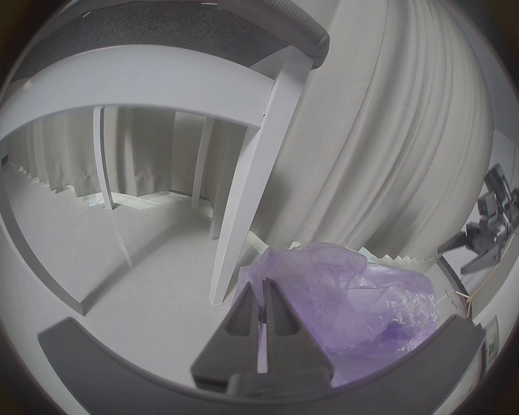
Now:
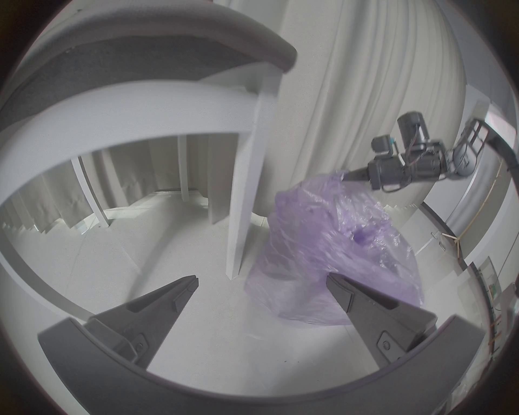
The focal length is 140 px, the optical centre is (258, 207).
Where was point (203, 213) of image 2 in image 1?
[206, 225]
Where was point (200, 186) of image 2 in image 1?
[212, 196]
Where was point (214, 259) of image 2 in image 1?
[202, 276]
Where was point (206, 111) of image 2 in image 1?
[200, 84]
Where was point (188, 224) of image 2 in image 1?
[188, 232]
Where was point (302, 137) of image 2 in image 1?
[328, 164]
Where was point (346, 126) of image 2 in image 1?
[378, 160]
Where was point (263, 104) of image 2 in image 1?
[280, 93]
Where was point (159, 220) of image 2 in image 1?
[161, 218]
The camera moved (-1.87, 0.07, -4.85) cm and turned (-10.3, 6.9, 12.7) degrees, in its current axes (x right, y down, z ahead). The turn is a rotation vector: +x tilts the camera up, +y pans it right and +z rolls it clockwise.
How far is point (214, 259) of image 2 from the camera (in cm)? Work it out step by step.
In image 1: (202, 276)
Lens distortion: too large to triangulate
Depth by eye ≈ 38.2 cm
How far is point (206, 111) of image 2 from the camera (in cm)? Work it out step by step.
In image 1: (200, 84)
Lens distortion: too large to triangulate
Depth by eye ≈ 9.5 cm
